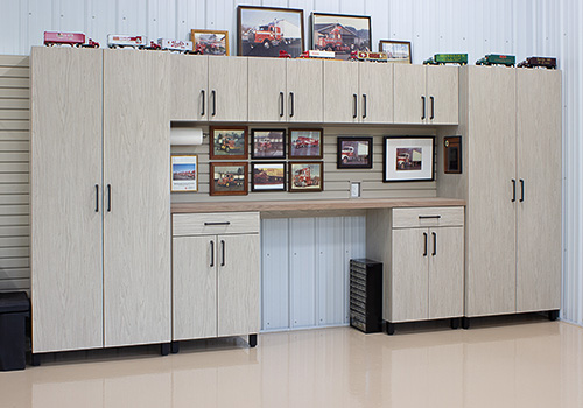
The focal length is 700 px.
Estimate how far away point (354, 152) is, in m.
6.199
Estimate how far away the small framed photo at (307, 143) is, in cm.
604.3
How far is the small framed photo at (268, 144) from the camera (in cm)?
595.3
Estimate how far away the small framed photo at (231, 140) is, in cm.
583.2
